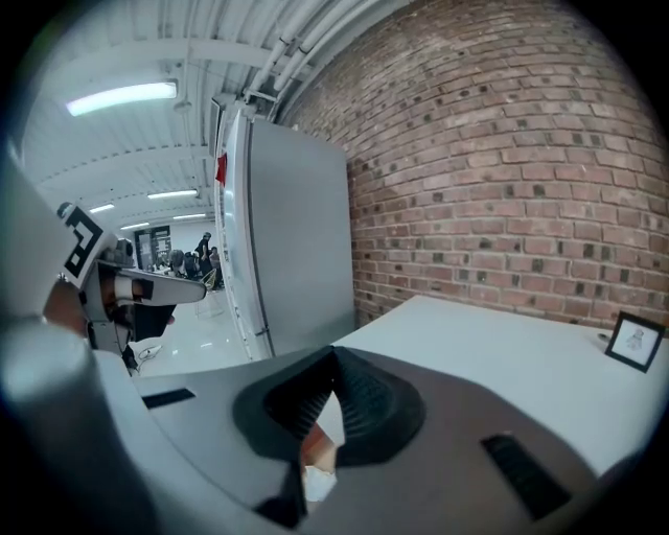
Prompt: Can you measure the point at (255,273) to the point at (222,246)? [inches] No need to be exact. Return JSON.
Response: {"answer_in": 22}

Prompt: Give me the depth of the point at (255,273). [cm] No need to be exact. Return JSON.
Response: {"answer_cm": 52}

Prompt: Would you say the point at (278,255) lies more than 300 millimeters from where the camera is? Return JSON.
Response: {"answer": true}

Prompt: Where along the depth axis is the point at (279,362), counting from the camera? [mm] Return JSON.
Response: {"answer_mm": 77}

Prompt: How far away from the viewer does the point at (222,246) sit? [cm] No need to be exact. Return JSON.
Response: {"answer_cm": 86}

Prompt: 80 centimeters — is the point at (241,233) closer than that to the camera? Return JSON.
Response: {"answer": true}

